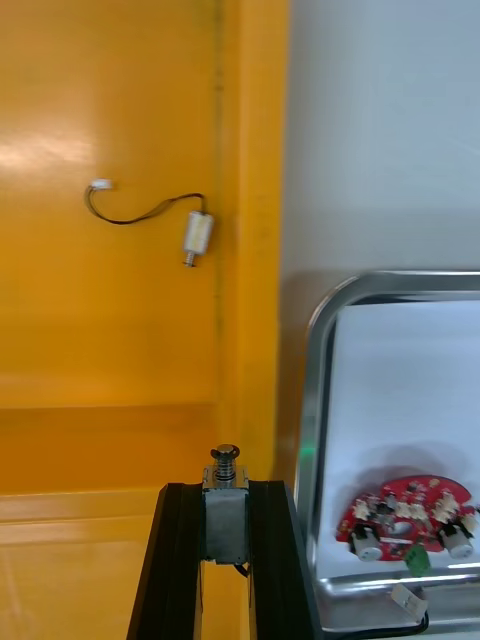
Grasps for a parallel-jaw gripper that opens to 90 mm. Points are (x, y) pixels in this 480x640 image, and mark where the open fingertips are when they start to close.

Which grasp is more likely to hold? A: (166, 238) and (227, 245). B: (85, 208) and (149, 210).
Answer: A

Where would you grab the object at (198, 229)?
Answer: [[165, 233], [228, 246]]

